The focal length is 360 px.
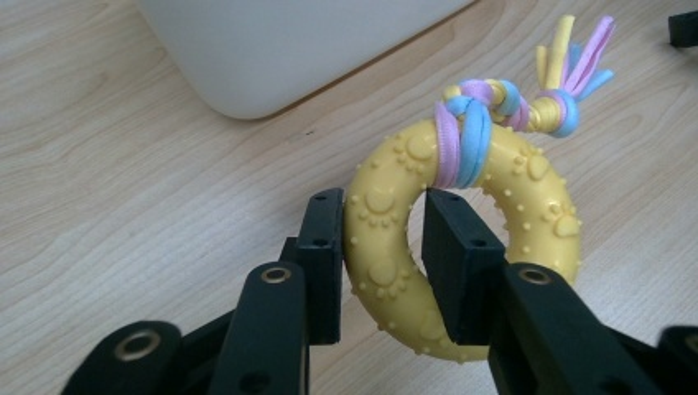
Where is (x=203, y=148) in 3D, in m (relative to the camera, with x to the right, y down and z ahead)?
(-0.089, -0.030, 0.218)

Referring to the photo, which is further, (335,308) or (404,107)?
(404,107)

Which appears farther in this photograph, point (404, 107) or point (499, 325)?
point (404, 107)

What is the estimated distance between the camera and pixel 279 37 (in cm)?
17.2

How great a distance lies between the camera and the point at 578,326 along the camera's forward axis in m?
0.057

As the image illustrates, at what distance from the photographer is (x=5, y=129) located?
0.219m

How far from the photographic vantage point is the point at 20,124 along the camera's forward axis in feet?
0.723

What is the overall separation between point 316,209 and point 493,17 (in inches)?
9.90

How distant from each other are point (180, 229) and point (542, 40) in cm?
27.7

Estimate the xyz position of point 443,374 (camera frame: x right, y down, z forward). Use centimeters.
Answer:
(4.7, 8.8, 17.6)

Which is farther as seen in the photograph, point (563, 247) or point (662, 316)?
point (662, 316)

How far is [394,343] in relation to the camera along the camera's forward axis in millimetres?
180

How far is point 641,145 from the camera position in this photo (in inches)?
8.96

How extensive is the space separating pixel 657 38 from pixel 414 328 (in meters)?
0.312

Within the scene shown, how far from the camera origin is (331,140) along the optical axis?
8.76 inches

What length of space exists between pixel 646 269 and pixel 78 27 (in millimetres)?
396

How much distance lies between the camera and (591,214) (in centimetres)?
20.9
